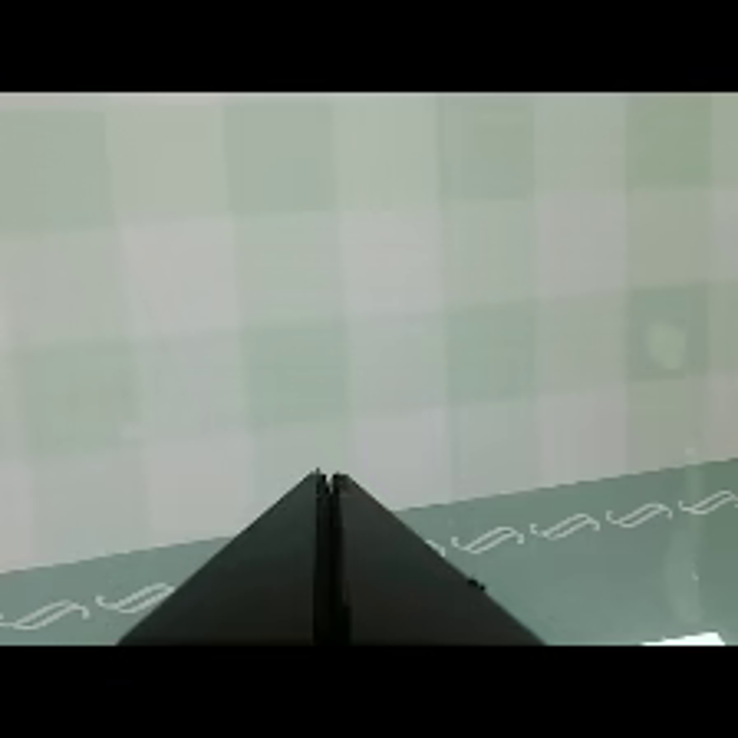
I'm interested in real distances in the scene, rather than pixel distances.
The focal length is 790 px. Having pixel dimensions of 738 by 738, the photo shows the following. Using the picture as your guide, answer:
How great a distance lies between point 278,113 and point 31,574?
18.6 cm

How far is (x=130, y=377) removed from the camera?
0.280 m

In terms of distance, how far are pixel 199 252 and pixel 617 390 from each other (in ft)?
0.584

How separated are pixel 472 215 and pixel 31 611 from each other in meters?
0.218

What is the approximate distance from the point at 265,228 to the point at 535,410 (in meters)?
0.130

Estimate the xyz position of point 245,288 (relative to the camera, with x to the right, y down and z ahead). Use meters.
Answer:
(-0.035, -0.034, 0.285)

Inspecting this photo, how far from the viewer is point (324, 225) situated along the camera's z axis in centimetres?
28.8

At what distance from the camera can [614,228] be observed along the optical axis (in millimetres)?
315

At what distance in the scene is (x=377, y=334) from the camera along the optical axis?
0.299 metres

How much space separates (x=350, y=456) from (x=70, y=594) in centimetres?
11.4

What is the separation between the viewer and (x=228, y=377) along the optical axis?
0.288 meters

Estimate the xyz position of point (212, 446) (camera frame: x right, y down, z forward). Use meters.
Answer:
(-0.048, 0.024, 0.291)

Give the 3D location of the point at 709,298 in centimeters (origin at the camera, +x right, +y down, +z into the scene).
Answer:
(15.3, -3.5, 33.0)

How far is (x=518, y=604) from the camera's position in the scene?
1.086 ft

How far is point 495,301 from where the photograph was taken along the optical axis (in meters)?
0.308

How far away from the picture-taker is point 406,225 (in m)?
0.295

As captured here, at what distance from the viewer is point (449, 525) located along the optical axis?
0.318 meters

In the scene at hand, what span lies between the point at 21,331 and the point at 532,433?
0.645 ft
